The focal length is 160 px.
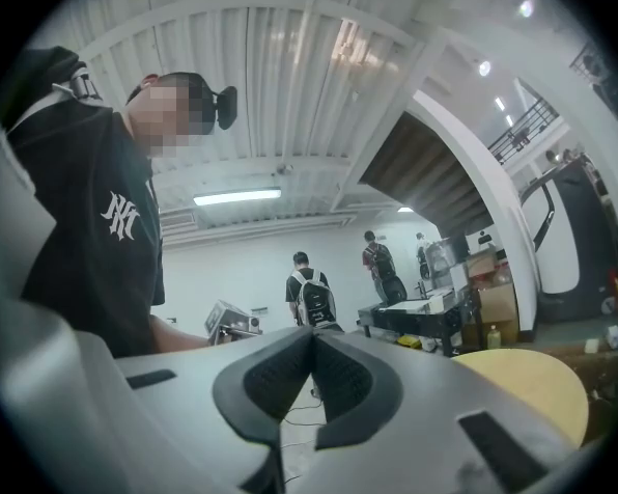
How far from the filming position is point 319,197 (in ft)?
9.817

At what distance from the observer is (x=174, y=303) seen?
2.400 m

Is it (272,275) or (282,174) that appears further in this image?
(272,275)

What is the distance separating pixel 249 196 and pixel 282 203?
39.13 inches

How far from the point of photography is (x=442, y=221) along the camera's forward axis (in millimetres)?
2411

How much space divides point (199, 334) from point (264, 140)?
333.5cm

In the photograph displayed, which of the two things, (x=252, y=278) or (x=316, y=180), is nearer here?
(x=316, y=180)

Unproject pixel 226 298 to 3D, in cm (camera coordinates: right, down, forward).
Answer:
(-155.6, 96.7, 267.6)

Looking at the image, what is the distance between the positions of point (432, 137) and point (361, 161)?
1.006m

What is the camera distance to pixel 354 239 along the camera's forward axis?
363.4 cm

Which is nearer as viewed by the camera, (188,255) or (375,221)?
(188,255)

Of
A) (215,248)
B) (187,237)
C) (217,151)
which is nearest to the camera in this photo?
(217,151)

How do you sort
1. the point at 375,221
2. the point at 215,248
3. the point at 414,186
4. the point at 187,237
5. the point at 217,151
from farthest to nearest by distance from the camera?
the point at 375,221 > the point at 215,248 > the point at 187,237 > the point at 414,186 > the point at 217,151

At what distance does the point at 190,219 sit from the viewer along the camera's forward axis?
235.1 cm

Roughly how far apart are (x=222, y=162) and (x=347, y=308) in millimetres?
3312

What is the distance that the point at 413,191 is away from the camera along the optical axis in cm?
222.7

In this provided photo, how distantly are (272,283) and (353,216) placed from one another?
86.04 inches

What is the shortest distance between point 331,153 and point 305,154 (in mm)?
372

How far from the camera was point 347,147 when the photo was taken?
1951 millimetres

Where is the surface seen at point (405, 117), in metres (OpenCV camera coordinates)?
(1.147, -1.538, 1.363)

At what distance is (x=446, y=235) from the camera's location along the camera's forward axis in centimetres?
258.6

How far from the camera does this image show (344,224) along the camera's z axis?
362.1cm

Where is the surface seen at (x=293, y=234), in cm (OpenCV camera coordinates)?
(-32.9, -28.3, 338.3)
